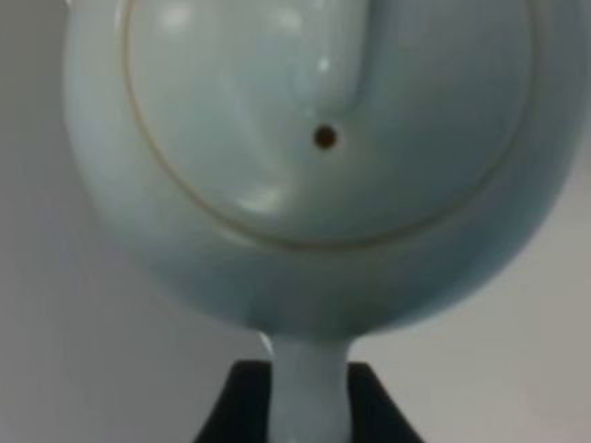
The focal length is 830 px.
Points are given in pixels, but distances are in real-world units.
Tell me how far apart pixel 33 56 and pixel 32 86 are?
0.062ft

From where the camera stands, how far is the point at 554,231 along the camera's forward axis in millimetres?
245

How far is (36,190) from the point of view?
0.44 m

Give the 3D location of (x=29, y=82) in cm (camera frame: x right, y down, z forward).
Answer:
(-13.1, -6.9, 40.7)

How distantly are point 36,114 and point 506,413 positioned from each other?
0.875 ft

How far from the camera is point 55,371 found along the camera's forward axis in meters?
0.45

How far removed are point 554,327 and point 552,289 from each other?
0.01 meters

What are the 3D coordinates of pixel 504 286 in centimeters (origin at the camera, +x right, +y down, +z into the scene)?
(6.7, 2.1, 27.0)

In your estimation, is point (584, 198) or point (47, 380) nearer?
point (584, 198)

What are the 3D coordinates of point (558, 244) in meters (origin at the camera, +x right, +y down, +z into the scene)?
(0.077, 0.006, 0.246)

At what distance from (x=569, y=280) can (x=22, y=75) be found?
281 mm

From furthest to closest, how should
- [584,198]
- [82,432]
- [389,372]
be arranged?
[82,432] > [389,372] > [584,198]

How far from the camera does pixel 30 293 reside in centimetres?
44.0

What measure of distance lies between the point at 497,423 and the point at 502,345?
40 millimetres

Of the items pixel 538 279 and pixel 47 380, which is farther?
pixel 47 380

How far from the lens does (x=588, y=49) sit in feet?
0.68

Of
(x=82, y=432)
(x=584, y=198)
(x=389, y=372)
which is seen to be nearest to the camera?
(x=584, y=198)

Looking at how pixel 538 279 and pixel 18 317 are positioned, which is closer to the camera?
pixel 538 279

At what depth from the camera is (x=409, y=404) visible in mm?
339

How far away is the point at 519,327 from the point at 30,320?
0.886 feet

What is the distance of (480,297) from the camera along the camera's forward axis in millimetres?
280

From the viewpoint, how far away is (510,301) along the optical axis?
0.893 feet

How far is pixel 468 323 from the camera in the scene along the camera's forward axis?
0.955 ft
